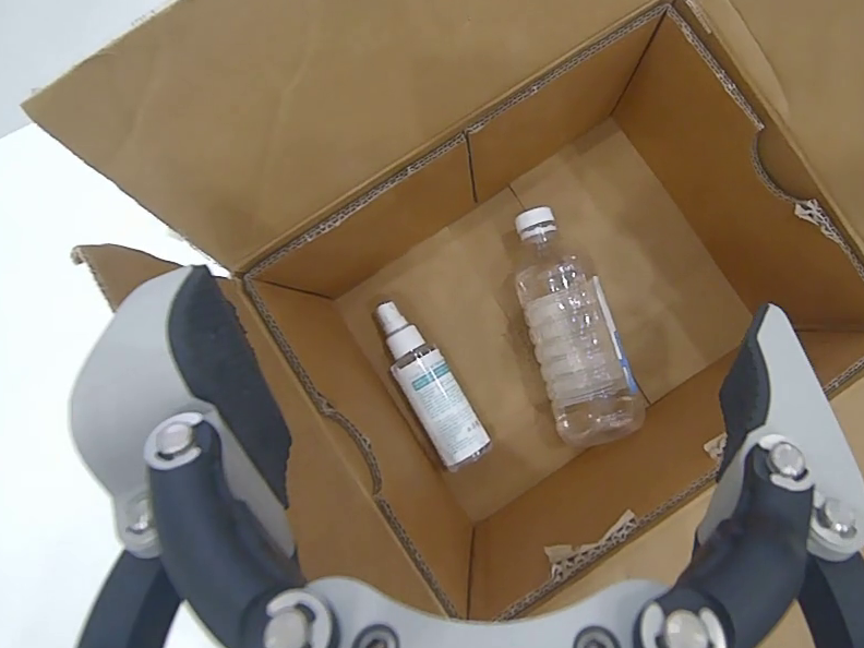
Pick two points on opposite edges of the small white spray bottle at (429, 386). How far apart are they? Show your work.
Real size ≈ 13.8 cm
Opposite edges: (382, 303), (472, 461)
Size in the image = sqrt((472 - 382)^2 + (461 - 303)^2) = 182 px
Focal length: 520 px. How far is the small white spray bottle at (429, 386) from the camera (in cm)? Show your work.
Depth = focal length * real size / size in the image = 520 * 13.8 / 182 = 39.4 cm
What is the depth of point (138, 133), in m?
0.209
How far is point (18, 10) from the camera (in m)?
1.091
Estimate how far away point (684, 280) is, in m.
0.437
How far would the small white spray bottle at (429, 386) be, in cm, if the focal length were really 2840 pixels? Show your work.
Depth = focal length * real size / size in the image = 2840 * 13.8 / 182 = 215.3 cm
